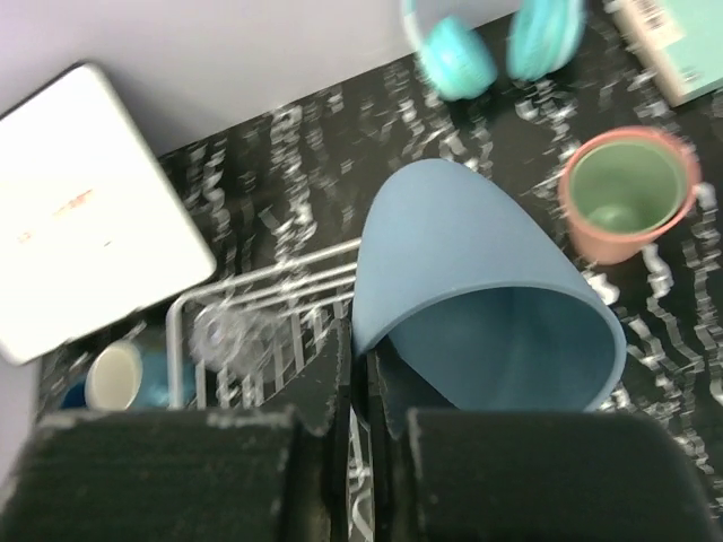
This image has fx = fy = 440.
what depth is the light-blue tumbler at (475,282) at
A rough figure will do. 105 mm.
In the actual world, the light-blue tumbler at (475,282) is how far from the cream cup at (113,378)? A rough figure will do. 542 mm.
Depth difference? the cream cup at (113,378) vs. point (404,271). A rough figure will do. 400 mm.
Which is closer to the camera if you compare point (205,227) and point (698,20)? Point (698,20).
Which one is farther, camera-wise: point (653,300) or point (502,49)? Point (502,49).
